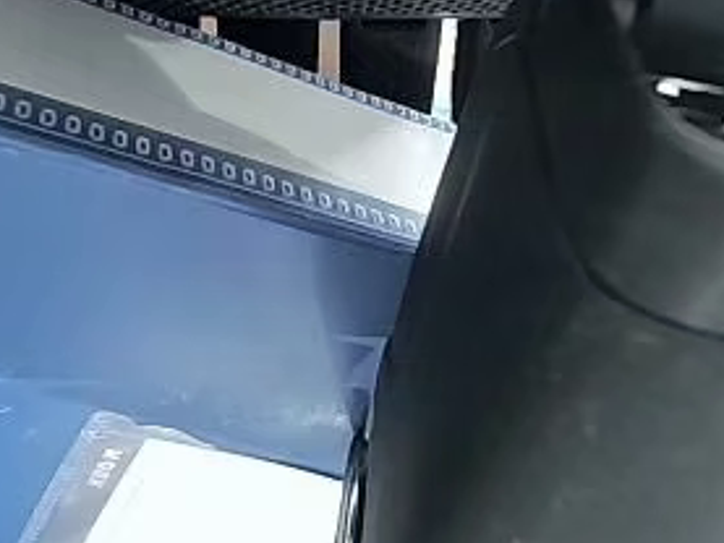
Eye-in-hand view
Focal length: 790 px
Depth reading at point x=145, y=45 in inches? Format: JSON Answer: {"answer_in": 4.0}
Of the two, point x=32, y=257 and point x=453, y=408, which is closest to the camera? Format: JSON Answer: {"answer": "point x=453, y=408"}
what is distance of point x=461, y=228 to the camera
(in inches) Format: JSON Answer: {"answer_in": 2.5}
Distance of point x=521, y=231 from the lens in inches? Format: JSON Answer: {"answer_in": 2.3}
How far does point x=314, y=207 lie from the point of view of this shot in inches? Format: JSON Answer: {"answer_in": 3.5}
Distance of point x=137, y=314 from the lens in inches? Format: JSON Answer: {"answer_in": 3.8}
